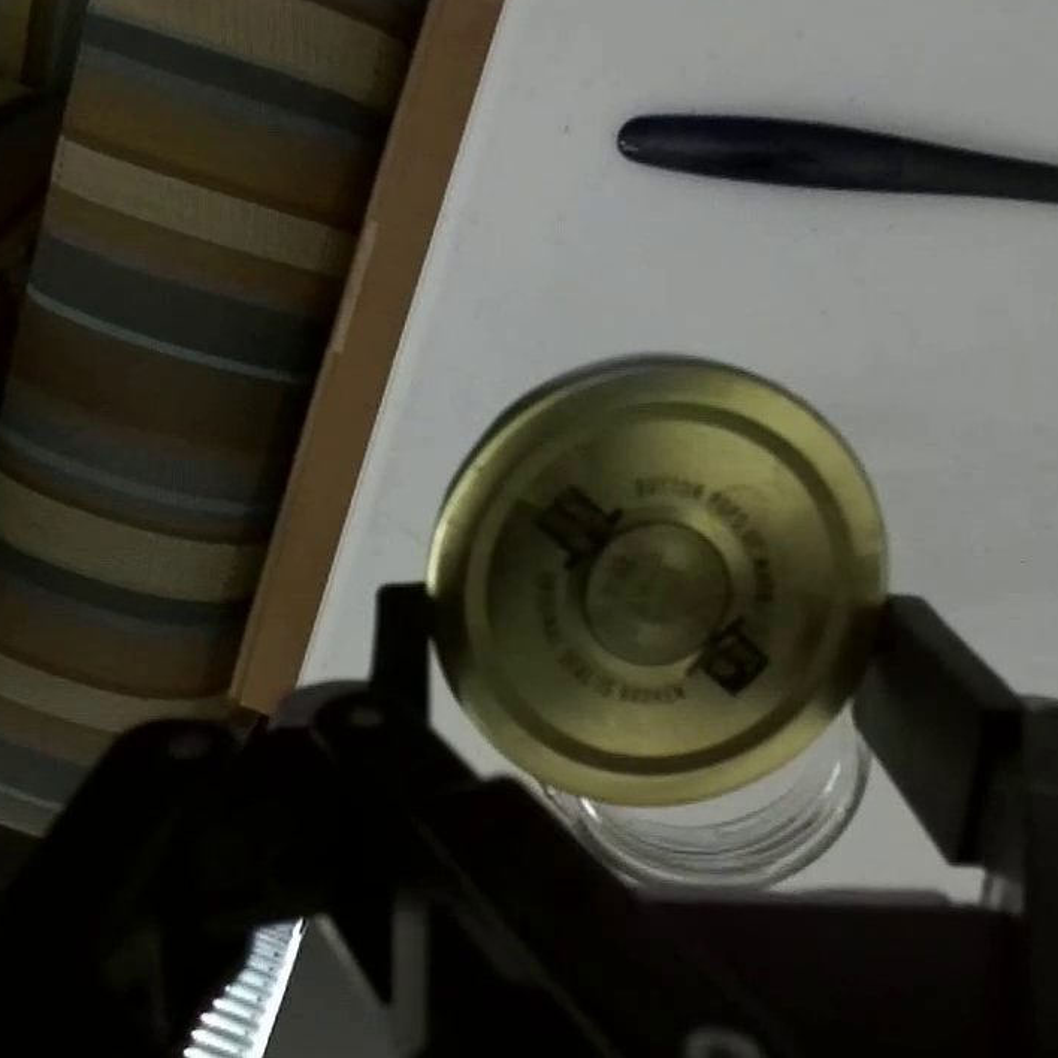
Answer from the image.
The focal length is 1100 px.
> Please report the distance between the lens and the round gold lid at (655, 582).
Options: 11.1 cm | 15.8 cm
15.8 cm
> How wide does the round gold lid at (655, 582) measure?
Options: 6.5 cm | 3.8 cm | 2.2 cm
6.5 cm
